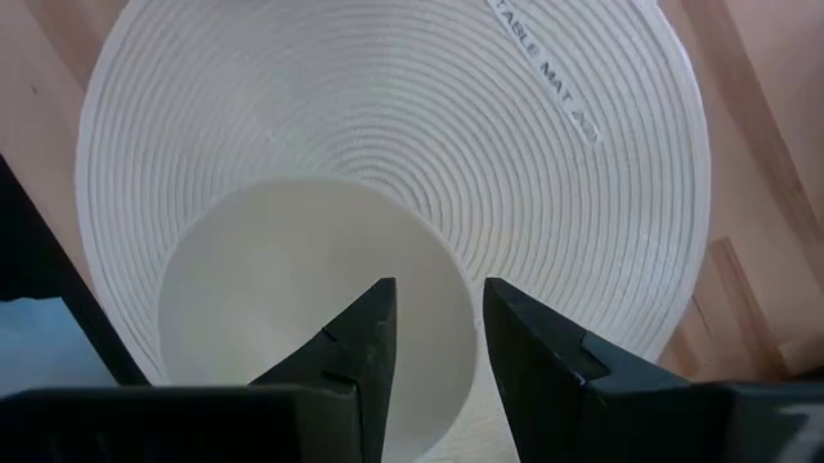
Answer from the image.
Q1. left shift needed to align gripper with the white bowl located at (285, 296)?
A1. yes

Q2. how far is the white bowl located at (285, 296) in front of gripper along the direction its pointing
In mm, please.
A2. Close to 142 mm.

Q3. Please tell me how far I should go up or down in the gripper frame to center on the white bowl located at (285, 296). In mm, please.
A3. It's 77 mm down in the gripper's frame.

